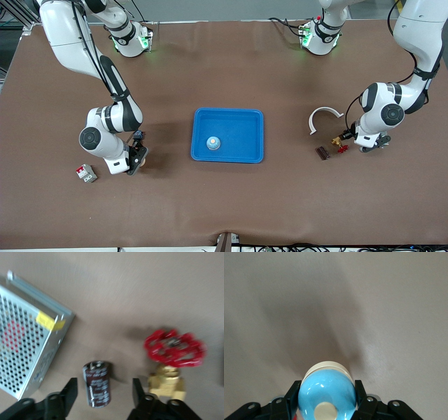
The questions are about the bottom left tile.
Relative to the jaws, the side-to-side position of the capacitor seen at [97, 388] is 7 millimetres to the left.
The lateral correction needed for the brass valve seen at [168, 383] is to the right.
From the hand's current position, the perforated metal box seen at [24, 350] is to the left.
